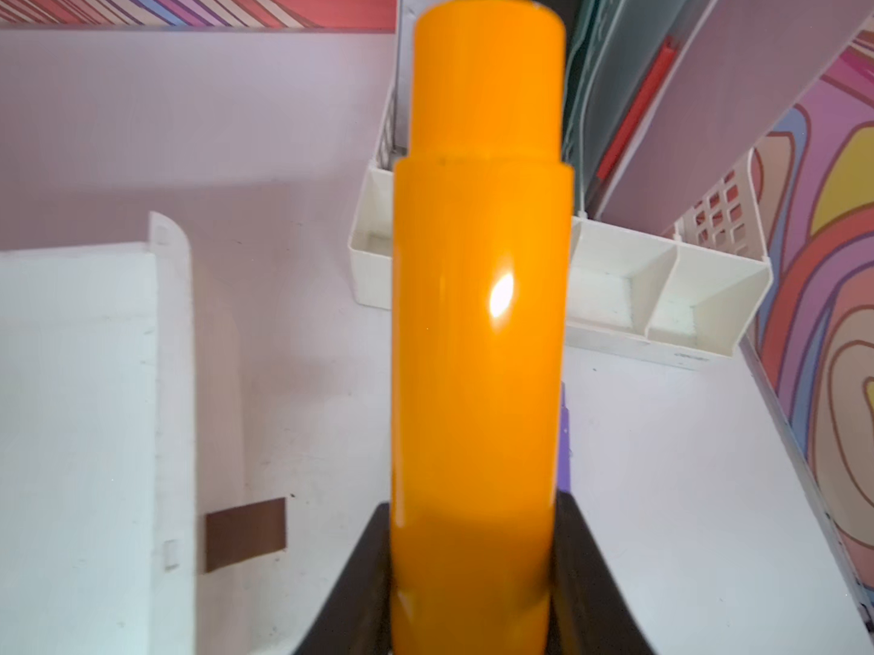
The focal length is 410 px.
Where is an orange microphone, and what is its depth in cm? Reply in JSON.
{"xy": [478, 306], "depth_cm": 6.9}
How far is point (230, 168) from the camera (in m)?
0.363
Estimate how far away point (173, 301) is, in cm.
17.4
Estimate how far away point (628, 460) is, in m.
0.341
